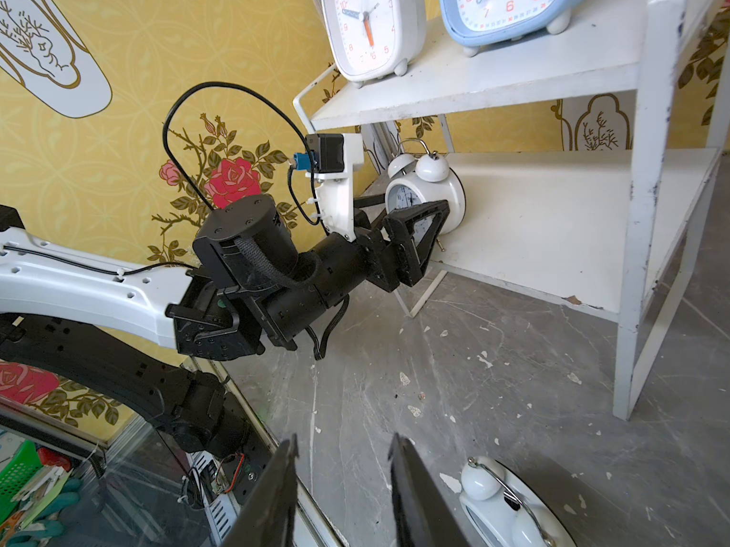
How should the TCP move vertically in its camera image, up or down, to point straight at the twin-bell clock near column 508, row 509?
down
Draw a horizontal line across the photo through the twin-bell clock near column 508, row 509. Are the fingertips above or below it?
above
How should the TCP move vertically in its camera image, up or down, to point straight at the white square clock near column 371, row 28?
up
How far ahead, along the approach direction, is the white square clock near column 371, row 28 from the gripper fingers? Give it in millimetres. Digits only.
277
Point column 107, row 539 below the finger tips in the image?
yes
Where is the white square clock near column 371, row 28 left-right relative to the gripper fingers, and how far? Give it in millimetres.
right: 26
